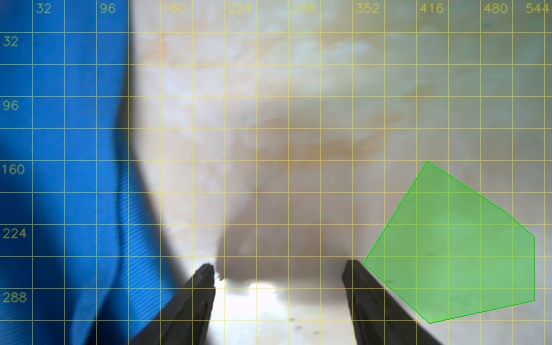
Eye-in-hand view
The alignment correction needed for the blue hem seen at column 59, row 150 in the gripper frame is 10.9 cm to the left and 5.2 cm up.
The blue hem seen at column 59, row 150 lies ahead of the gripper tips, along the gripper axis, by 3.0 cm.
